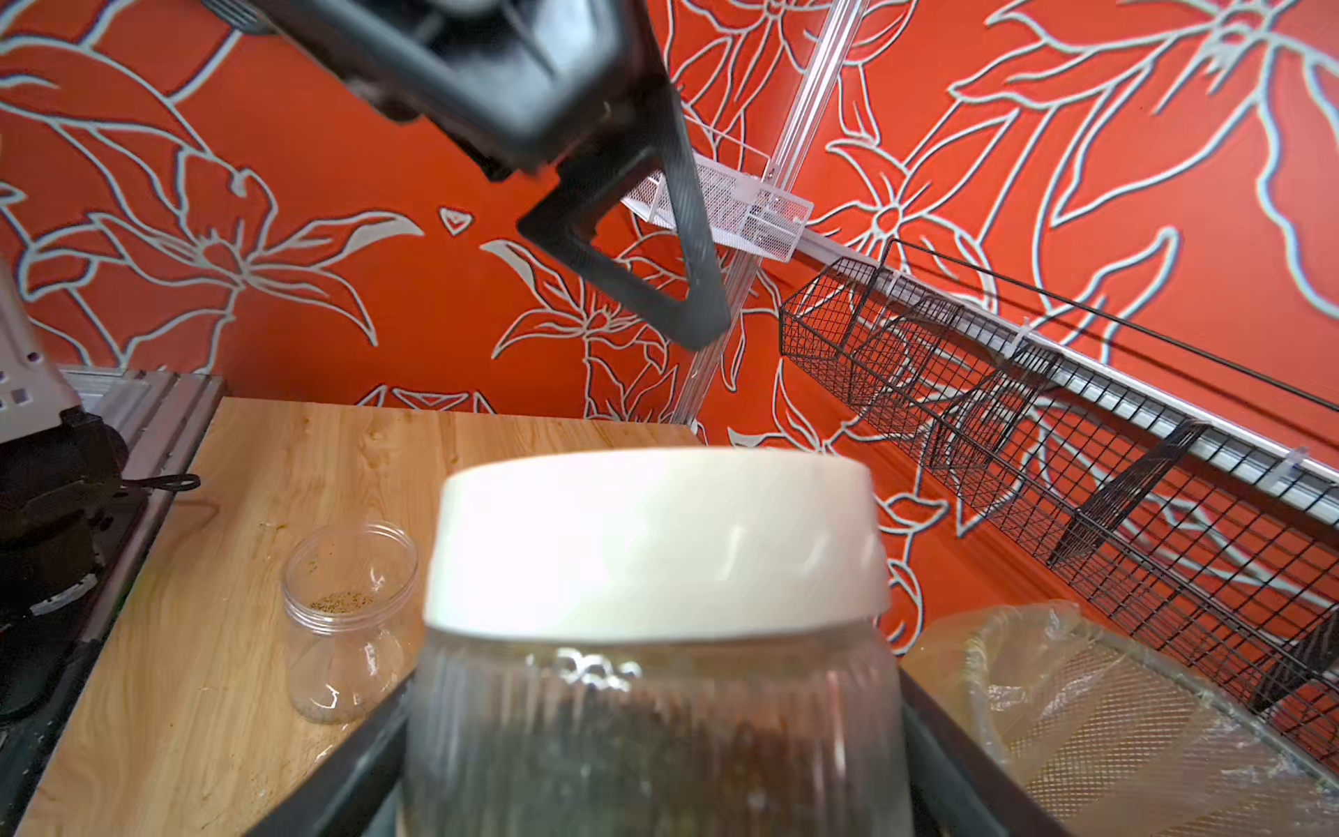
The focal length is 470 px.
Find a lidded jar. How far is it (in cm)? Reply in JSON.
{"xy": [653, 653], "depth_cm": 5.7}
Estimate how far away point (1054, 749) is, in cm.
29.6
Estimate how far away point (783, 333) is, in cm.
78.8
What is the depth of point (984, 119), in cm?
53.9
